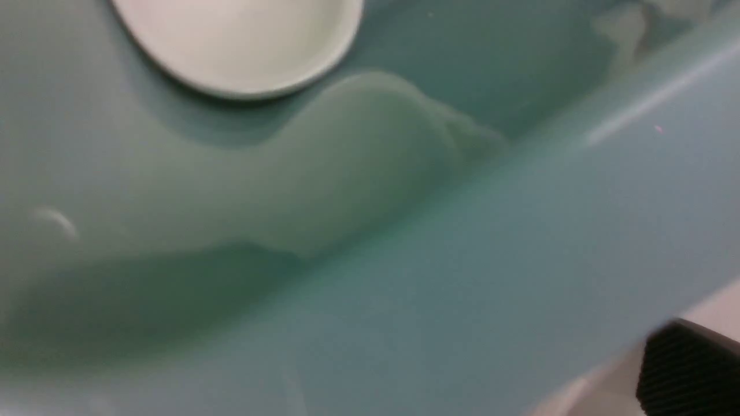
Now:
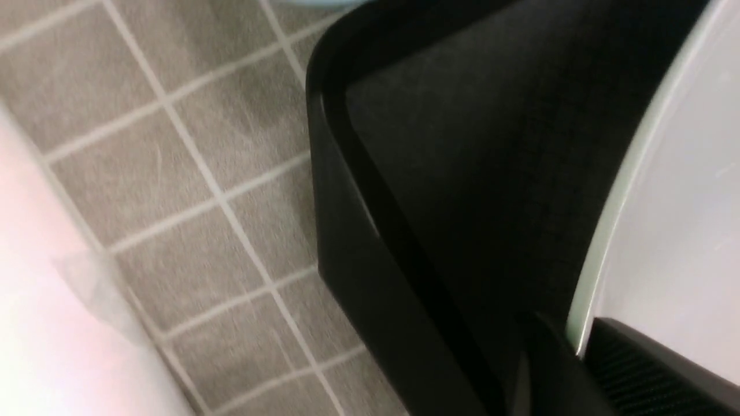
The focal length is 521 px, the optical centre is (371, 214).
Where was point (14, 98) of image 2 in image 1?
out of view
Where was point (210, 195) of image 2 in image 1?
out of view
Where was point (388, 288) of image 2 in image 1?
out of view
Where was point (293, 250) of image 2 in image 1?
out of view
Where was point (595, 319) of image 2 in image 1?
on the gripper
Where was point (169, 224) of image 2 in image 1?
out of view
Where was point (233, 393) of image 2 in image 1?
out of view
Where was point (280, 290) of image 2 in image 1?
out of view
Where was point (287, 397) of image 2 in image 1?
out of view
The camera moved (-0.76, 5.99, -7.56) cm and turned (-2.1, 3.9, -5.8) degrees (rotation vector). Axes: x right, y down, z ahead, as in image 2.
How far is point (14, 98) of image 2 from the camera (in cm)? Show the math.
Match in image 1: out of view, so can't triangulate
Depth ≈ 17.4 cm
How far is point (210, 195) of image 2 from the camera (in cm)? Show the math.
Match in image 1: out of view, so can't triangulate
Depth ≈ 18.9 cm
